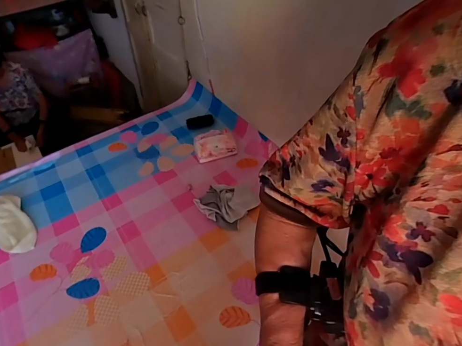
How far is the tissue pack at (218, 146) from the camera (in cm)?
113.4
